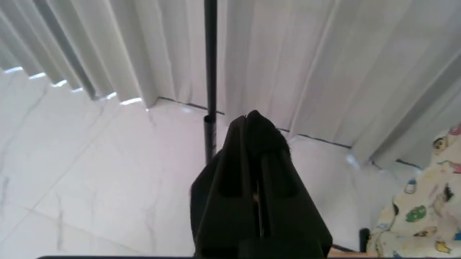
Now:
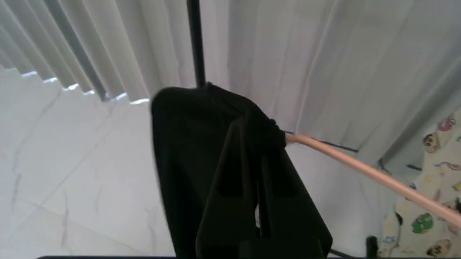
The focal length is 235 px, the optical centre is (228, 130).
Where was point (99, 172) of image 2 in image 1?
[93, 172]
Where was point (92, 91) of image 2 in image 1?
[81, 89]
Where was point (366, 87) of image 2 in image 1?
[359, 86]
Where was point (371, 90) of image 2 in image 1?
[364, 88]
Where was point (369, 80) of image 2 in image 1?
[362, 79]
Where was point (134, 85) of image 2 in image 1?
[125, 84]
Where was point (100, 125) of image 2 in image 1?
[92, 124]
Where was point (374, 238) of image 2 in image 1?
[367, 230]
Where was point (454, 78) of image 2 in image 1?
[442, 78]
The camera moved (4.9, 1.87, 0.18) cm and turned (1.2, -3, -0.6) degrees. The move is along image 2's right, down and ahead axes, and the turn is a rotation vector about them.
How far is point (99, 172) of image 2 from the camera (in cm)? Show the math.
In image 1: (93, 172)
Lens distortion: small
Without the rotation = (93, 172) rotated by (-1.2, 3, 0.6) degrees = (108, 175)
Parallax in x = 108 - 99 = 9 px, too small to triangulate
Estimated depth ~ 130.7 cm
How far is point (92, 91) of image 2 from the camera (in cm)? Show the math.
In image 1: (81, 89)
Lens distortion: small
Without the rotation = (81, 89) rotated by (-1.2, 3, 0.6) degrees = (98, 94)
Parallax in x = 98 - 92 = 6 px, too small to triangulate
Estimated depth ~ 170.8 cm
